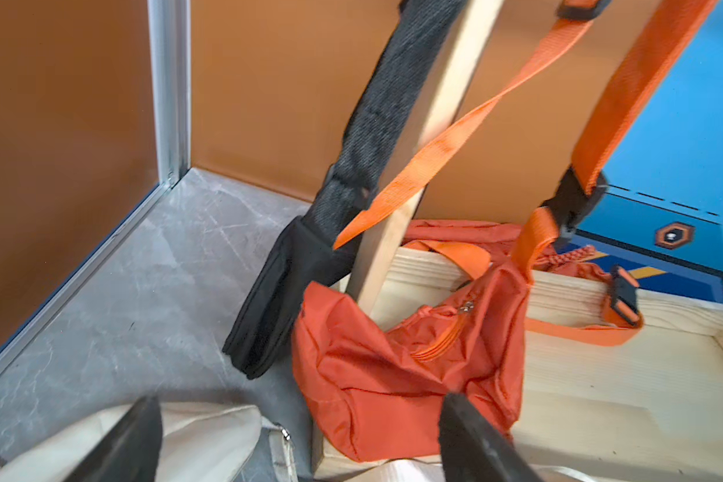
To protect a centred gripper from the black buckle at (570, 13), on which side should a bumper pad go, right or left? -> right
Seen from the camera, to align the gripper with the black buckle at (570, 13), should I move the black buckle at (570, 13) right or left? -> left
